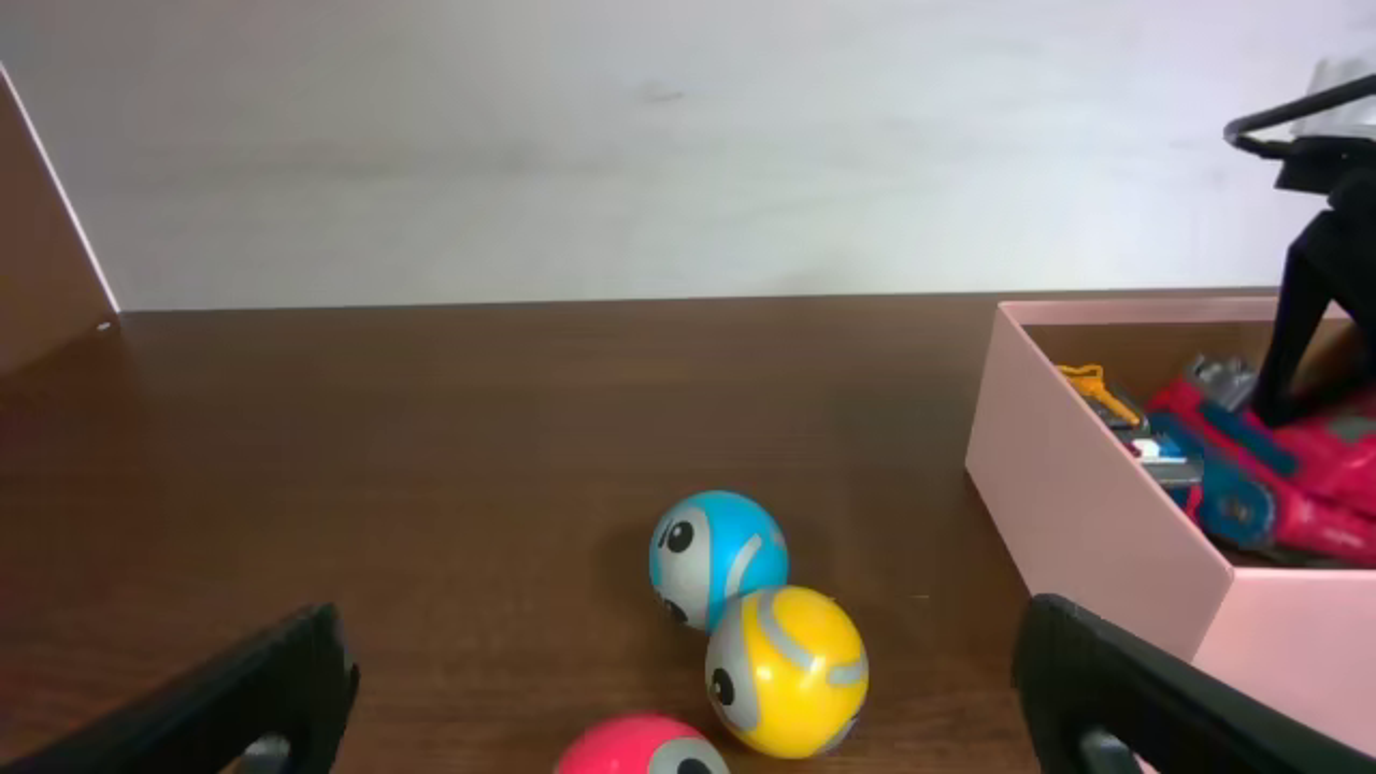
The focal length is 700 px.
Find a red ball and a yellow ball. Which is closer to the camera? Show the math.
Red ball: pixel (637, 742), depth ≈ 20.4 cm
Yellow ball: pixel (785, 652), depth ≈ 23.2 cm
Comparison: 20.4 < 23.2
Answer: red ball
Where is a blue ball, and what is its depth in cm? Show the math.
Location: (719, 551)
Edges: (656, 591), (772, 518)
Size in the image = √((772 − 656)² + (591 − 518)²) = 137 px
True size ≈ 5.7 cm
Distance from the camera = focal length × true size ÷ size in the image = 700 × 5.7 ÷ 137 = 29.1 cm
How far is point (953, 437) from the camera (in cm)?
43.0
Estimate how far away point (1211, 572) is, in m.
0.203
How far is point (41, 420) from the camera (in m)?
0.483
